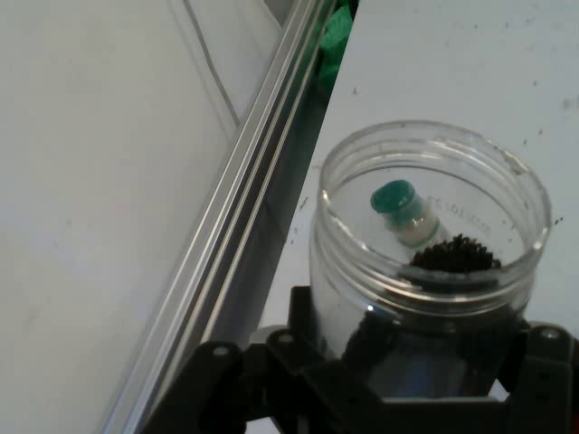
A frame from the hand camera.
What's the z-distance of the point at (331,28) from the camera (cm)? Leave out the unit.
100.6
So how far away from us is the point at (488,60) in this picture (cm)? Leave out the unit.
60.2
Estimate depth: the point at (298,153). I need it in cm. Leave out the unit.
104.4
What's the camera depth reading for the point at (120,351) (cm)? Leave out the unit.
65.3
What is the distance between the camera and the point at (237,136) (cm)? Leave out the unit.
85.2
Compute the depth of the point at (221,160) in camera coordinates. I need it in cm. Leave out the unit.
85.0
From where this photo was taken, how far away is the point at (443,88) (cm)? Leave out the unit.
61.7
